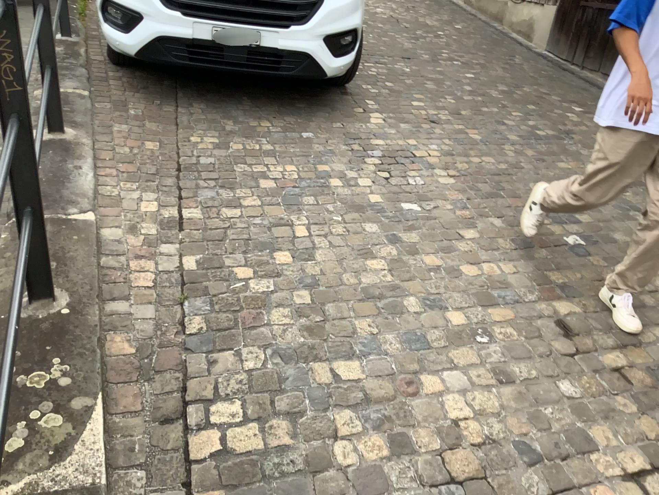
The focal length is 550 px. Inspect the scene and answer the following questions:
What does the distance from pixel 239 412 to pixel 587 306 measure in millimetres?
1578

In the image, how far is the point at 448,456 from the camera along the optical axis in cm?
162

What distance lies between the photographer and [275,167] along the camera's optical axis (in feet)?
10.5

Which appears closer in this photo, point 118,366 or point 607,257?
point 118,366

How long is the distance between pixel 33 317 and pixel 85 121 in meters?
1.91

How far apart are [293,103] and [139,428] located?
10.4ft

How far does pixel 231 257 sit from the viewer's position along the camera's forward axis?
238cm

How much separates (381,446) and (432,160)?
2.37 metres

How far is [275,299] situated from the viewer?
2.17m

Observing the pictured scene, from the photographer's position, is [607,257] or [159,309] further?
[607,257]

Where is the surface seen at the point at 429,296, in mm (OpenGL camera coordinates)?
(446, -204, -2299)

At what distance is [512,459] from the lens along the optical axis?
1635 mm

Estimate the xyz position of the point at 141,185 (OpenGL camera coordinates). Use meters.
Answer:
(-0.93, 0.32, -2.79)

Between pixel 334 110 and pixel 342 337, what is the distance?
2603 mm

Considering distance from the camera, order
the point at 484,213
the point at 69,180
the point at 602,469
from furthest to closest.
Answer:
the point at 484,213 > the point at 69,180 > the point at 602,469

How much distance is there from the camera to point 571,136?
4.55m

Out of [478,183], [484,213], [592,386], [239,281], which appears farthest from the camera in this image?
[478,183]

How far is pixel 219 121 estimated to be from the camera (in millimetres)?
3738

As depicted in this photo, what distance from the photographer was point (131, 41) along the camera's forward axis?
3631 mm

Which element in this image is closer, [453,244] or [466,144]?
[453,244]

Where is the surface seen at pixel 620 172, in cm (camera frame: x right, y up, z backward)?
(117, 30, -216)

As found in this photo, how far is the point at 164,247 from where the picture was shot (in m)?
2.37

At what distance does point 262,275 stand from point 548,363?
3.82 ft
